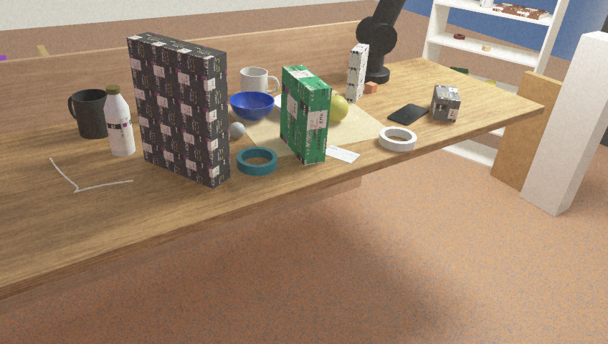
What distance separates point (472, 94) from the camera? Give it in meters.
Answer: 1.58 m
Looking at this photo, what's the depth of the ball at (236, 130)? Give it in meters.
Answer: 1.17 m
Would you say the box at (356, 72) sits under 3 m away from the camera? (yes/no)
Answer: yes
I'd like to know the distance between point (180, 327) and the box at (356, 72). Give it in meters.
Answer: 1.11 m
Identify the one closer to the camera: the cube at (371, 87) or point (61, 270).
Answer: point (61, 270)
What distance separates point (414, 183) from the camera? Give it in meters.
Answer: 2.58 m
Which sits closer to the camera, point (394, 13) or point (527, 269), in this frame?
Answer: point (394, 13)
Could you figure out which of point (231, 147) and point (180, 327) is farther away?
Answer: point (180, 327)
